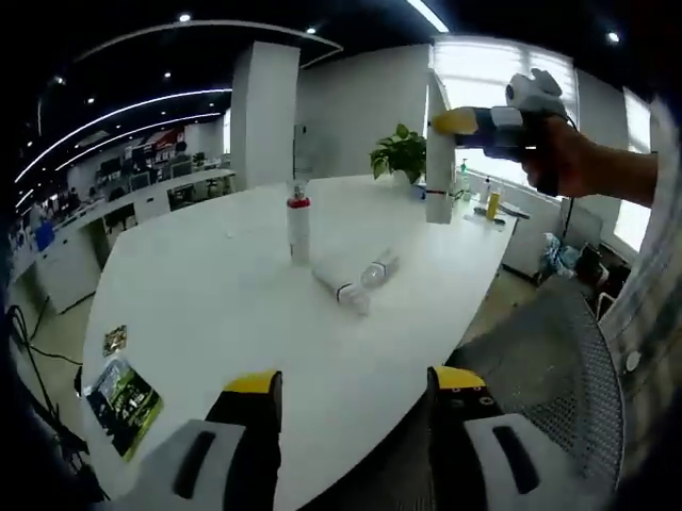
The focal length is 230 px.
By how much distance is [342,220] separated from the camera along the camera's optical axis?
2.204 feet

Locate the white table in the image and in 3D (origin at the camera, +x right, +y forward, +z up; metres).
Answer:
[213,297], at (-0.238, 0.334, -0.048)

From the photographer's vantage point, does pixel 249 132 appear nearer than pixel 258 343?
No

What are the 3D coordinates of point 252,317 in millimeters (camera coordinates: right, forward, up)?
(-148, 306, -71)

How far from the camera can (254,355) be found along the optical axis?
25.0 cm

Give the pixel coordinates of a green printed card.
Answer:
[124, 401]

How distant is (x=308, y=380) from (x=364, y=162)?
2.99 metres

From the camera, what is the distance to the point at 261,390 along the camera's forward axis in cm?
8.6

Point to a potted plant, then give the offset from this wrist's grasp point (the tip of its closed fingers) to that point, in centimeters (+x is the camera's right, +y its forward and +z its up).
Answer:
(401,151), offset (23.9, 83.7, 61.9)

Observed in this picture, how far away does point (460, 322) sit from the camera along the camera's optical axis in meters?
0.32

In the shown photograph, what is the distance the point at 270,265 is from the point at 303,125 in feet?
12.04

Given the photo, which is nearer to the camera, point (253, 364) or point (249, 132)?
point (253, 364)

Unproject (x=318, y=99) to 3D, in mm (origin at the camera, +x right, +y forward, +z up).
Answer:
(-534, 2773, 2677)

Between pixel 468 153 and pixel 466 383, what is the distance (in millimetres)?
2527

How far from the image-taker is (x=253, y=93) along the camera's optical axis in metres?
1.87

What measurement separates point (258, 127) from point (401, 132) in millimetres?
2087

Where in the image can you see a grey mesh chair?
[544, 373]

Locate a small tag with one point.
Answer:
(114,339)

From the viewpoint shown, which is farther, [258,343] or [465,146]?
[258,343]

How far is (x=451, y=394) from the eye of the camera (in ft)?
0.27

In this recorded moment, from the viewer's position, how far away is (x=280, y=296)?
0.35 metres

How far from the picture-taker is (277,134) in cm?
240.6

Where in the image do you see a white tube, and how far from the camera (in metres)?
(439, 181), 0.201 metres
